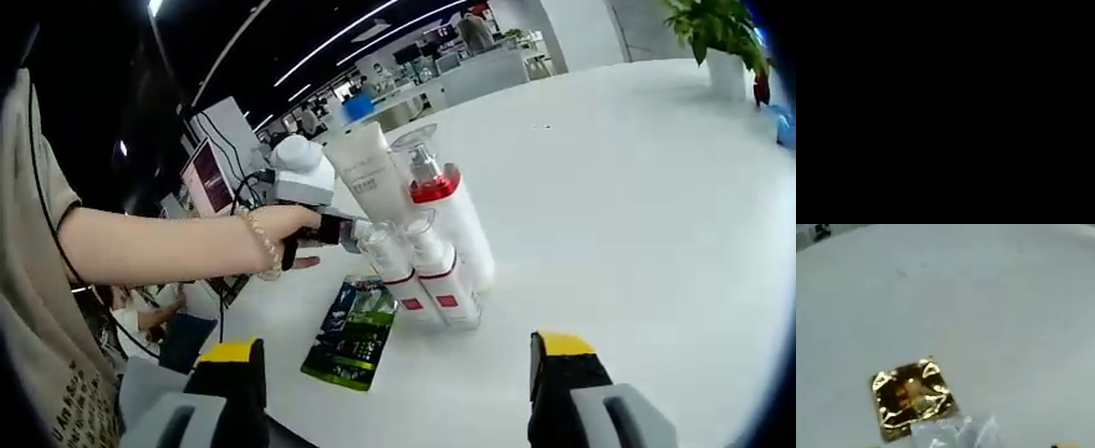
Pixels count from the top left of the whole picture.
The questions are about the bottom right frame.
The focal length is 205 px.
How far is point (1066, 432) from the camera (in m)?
0.141
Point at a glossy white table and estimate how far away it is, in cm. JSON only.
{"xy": [1018, 298], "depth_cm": 25.7}
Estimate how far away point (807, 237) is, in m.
2.048
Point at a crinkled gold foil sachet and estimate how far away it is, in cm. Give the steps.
Position in the image: (911, 399)
Edge pixels: (875, 410), (946, 386)
Size in pixels = sqrt((946 - 875)**2 + (410 - 386)**2) = 75 px
Actual size ~ 6.3 cm
Depth = focal length * actual size / size in pixels = 205 * 6.3 / 75 = 17.2 cm
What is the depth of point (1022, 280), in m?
0.289
